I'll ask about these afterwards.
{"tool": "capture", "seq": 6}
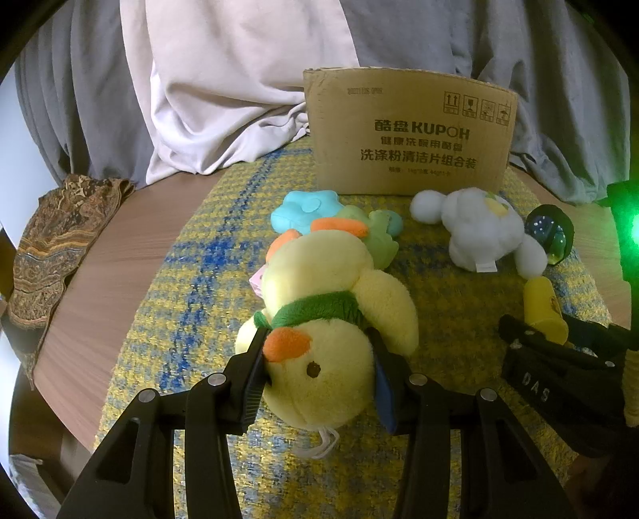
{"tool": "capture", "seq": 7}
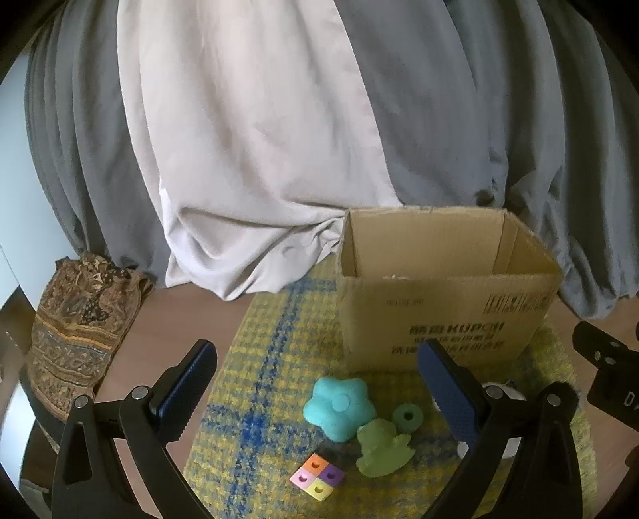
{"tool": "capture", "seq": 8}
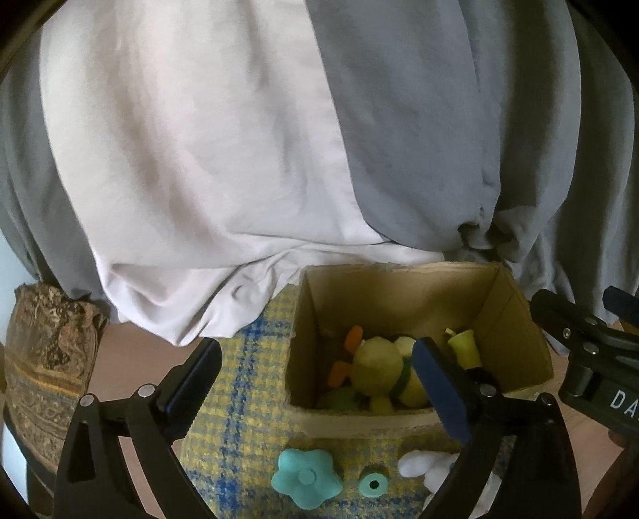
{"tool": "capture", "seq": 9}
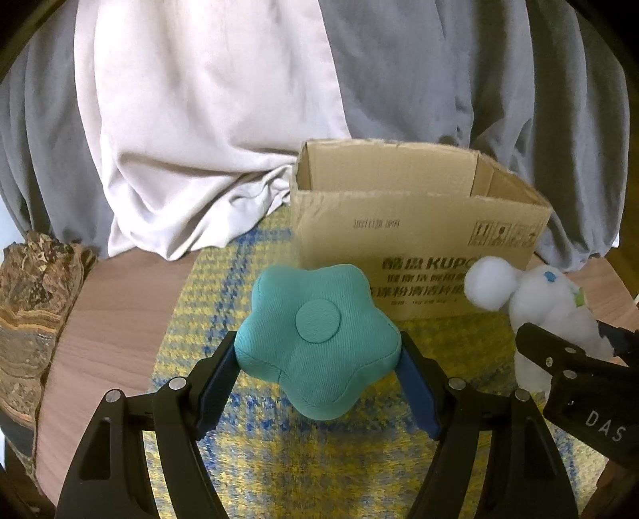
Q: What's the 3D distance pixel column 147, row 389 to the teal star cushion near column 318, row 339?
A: about 23.8 cm
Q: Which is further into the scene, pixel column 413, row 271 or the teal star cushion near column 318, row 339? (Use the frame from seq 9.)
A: pixel column 413, row 271
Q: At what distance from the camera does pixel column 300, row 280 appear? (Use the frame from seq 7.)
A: about 45.8 cm
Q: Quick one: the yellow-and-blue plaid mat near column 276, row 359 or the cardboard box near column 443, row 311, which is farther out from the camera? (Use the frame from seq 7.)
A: the yellow-and-blue plaid mat
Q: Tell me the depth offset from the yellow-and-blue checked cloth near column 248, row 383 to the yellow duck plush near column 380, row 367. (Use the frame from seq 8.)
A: about -6.4 cm
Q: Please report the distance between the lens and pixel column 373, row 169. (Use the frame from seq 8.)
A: about 31.2 cm
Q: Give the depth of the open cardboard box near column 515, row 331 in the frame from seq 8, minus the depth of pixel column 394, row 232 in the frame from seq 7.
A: -12.1 cm
